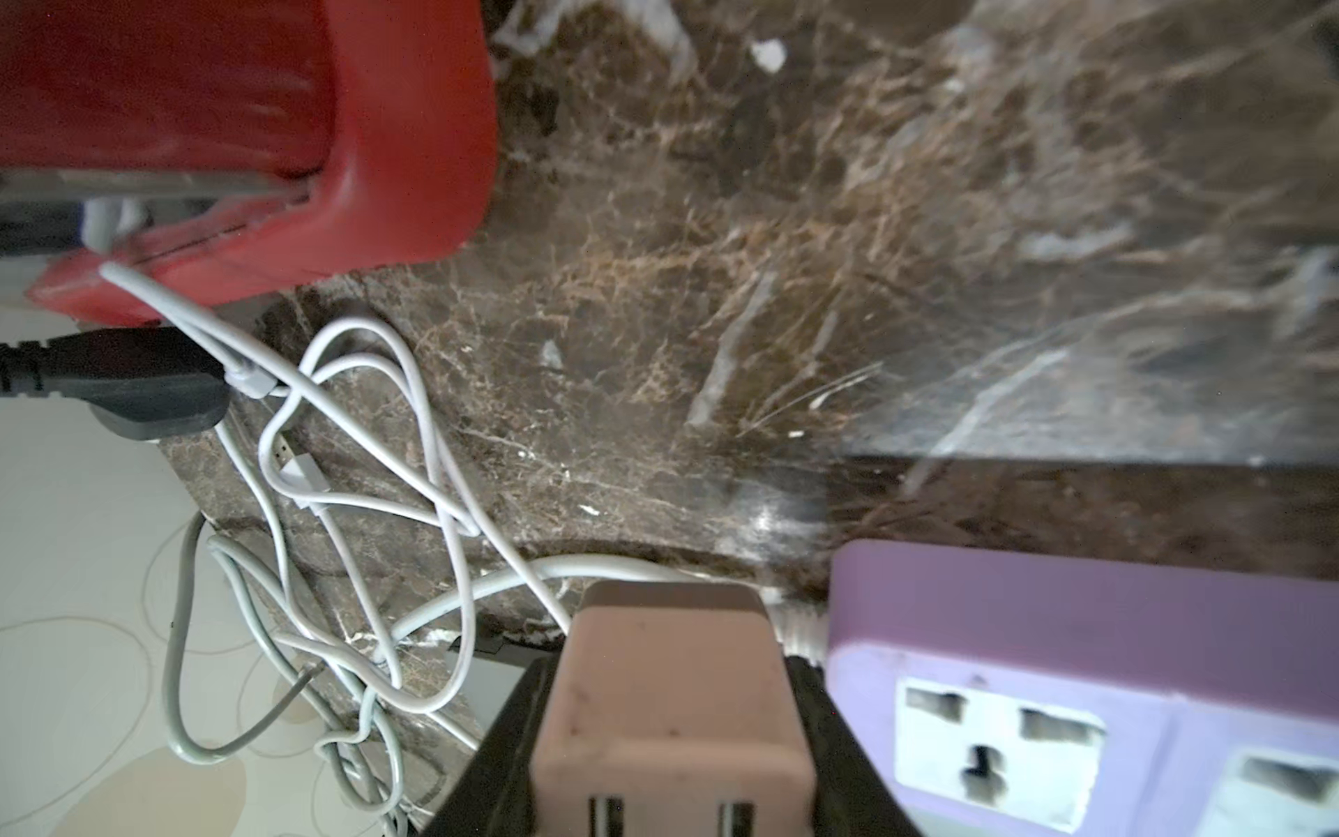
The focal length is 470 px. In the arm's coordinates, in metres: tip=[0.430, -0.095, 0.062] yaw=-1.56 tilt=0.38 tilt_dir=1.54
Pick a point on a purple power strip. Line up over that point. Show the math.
Purple power strip: pixel (1086, 616)
Spot straight below the gripper: (726, 531)
Offset right in the image: about 0.073 m
Offset up in the image: about 0.018 m, ignoring height (the point only appears below the landing spot because of the viewpoint)
Image right, in the arm's axes = (cos(yaw), sin(yaw)) = (cos(-1.56), sin(-1.56)) = (0.011, -1.000)
Image up, in the arm's axes = (-sin(yaw), cos(yaw)) = (1.000, 0.011)
Move = offset right * image right + offset up * image up = 0.073 * (0.011, -1.000) + 0.018 * (1.000, 0.011) = (0.019, -0.073) m
New position = tip + move = (0.430, -0.095) + (0.019, -0.073) = (0.449, -0.168) m
Length of the move = sqrt(0.019^2 + (-0.073)^2) = 0.075 m
Lined up before the move (within 0.02 m)? 0.075 >= 0.02, so no
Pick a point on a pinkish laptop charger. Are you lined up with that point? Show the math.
Pinkish laptop charger: pixel (671, 710)
Spot straight below the gripper: (726, 531)
Offset right in the image: about 0.007 m, ignoring height (the point only appears left of the landing spot because of the viewpoint)
Offset up in the image: about 0.019 m, ignoring height (the point only appears below the landing spot because of the viewpoint)
Image right, in the arm's axes = (cos(yaw), sin(yaw)) = (cos(-1.56), sin(-1.56)) = (0.011, -1.000)
Image up, in the arm's axes = (-sin(yaw), cos(yaw)) = (1.000, 0.011)
Move = offset right * image right + offset up * image up = 0.007 * (0.011, -1.000) + 0.019 * (1.000, 0.011) = (0.019, -0.007) m
New position = tip + move = (0.430, -0.095) + (0.019, -0.007) = (0.449, -0.102) m
Length of the move = sqrt(0.019^2 + (-0.007)^2) = 0.02025 m
Lined up (within 0.02 m)? 0.02025 >= 0.02, so no
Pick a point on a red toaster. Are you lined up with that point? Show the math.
Red toaster: pixel (291, 108)
Spot straight below the gripper: (726, 531)
Offset right in the image: about -0.063 m
Offset up in the image: about 0.097 m
Image right, in the arm's axes = (cos(yaw), sin(yaw)) = (cos(-1.56), sin(-1.56)) = (0.011, -1.000)
Image up, in the arm's axes = (-sin(yaw), cos(yaw)) = (1.000, 0.011)
Move = offset right * image right + offset up * image up = -0.063 * (0.011, -1.000) + 0.097 * (1.000, 0.011) = (0.096, 0.064) m
New position = tip + move = (0.430, -0.095) + (0.096, 0.064) = (0.526, -0.031) m
Length of the move = sqrt(0.096^2 + 0.064^2) = 0.115 m
Lined up (within 0.02 m)? 0.115 >= 0.02, so no
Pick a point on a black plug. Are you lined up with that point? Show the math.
Black plug: pixel (146, 385)
Spot straight below the gripper: (726, 531)
Offset right in the image: about -0.192 m
Offset up in the image: about 0.029 m
Image right, in the arm's axes = (cos(yaw), sin(yaw)) = (cos(-1.56), sin(-1.56)) = (0.011, -1.000)
Image up, in the arm's axes = (-sin(yaw), cos(yaw)) = (1.000, 0.011)
Move = offset right * image right + offset up * image up = -0.192 * (0.011, -1.000) + 0.029 * (1.000, 0.011) = (0.027, 0.192) m
New position = tip + move = (0.430, -0.095) + (0.027, 0.192) = (0.457, 0.097) m
Length of the move = sqrt(0.027^2 + 0.192^2) = 0.194 m
Lined up (within 0.02 m)? 0.194 >= 0.02, so no
